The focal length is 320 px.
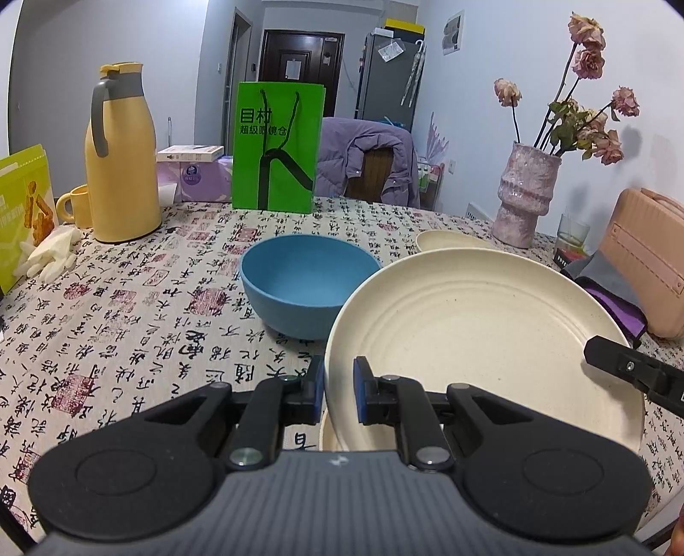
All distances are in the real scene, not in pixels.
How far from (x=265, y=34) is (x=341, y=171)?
427.8 centimetres

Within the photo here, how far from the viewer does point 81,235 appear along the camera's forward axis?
47.5 cm

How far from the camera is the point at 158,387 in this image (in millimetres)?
250

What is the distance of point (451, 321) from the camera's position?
8.09 inches

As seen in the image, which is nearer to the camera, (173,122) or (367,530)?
(367,530)

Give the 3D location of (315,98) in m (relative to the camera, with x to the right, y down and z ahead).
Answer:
(-0.050, -0.367, 0.554)

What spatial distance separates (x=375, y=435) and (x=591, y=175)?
1081 mm

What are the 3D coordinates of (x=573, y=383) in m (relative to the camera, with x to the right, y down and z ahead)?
(0.150, 0.064, 0.159)

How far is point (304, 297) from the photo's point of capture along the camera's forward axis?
0.382 m

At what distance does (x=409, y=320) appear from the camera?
201 mm

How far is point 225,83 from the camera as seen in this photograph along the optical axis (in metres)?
2.924

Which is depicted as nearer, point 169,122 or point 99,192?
point 99,192

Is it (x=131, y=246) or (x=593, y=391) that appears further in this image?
(x=131, y=246)

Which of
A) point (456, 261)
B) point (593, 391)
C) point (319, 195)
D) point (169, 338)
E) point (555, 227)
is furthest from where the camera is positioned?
point (319, 195)

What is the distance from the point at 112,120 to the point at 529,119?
4.824 feet

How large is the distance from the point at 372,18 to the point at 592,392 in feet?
17.498

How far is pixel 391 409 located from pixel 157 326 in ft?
1.039

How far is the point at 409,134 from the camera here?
4.149 ft

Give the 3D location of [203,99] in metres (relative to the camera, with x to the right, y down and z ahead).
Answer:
(-1.295, -1.756, 2.455)

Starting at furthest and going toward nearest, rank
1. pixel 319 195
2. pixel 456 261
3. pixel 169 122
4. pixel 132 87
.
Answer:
pixel 169 122 > pixel 319 195 > pixel 132 87 > pixel 456 261

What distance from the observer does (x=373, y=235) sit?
616 mm

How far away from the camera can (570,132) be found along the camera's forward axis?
50.7 cm

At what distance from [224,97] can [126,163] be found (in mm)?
3406
